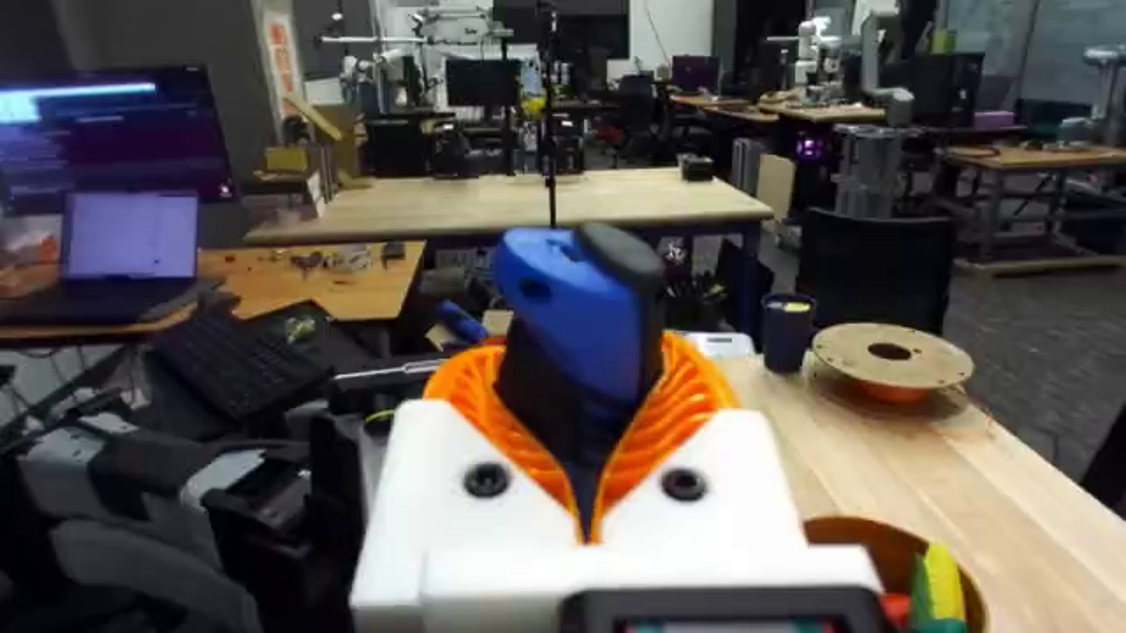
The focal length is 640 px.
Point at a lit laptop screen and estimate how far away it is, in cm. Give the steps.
Position in the image: (132, 238)
Endpoints: (64, 236), (196, 236)
Size in the image = 196 - 64 = 132 px
True size ≈ 37.9 cm
Depth = focal length · true size / size in the image = 640 · 37.9 / 132 = 183.8 cm
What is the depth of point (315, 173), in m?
2.854
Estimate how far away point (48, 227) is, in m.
2.006
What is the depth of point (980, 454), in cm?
78.1
